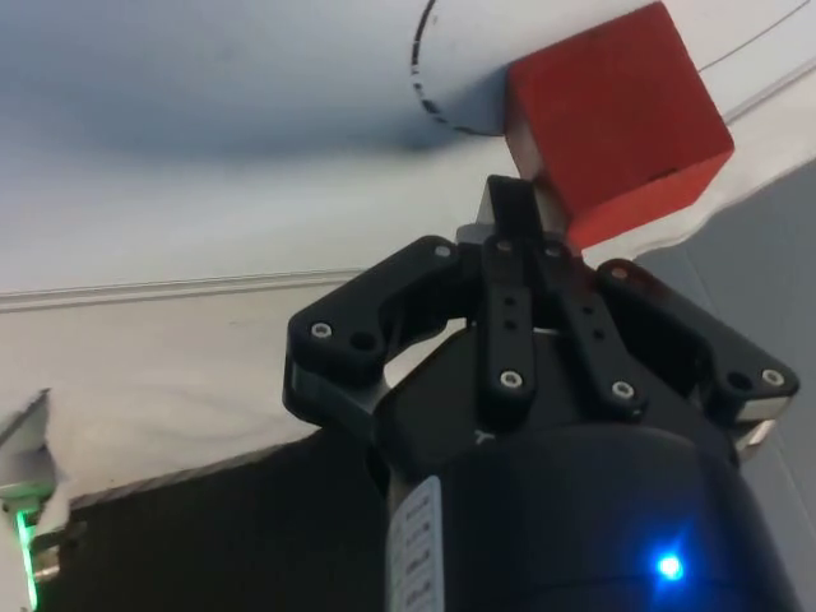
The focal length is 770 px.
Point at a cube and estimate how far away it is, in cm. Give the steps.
Position in the image: (619, 121)
Endpoints: (586, 32), (662, 216)
Size in the image = √((662 - 586)² + (216 - 32)²) = 199 px
Real size ≈ 5.8 cm
Distance from the camera = focal length × real size / size in the image = 770 × 5.8 / 199 = 22.4 cm
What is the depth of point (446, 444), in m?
0.13
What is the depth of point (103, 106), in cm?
18.7
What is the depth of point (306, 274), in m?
0.37
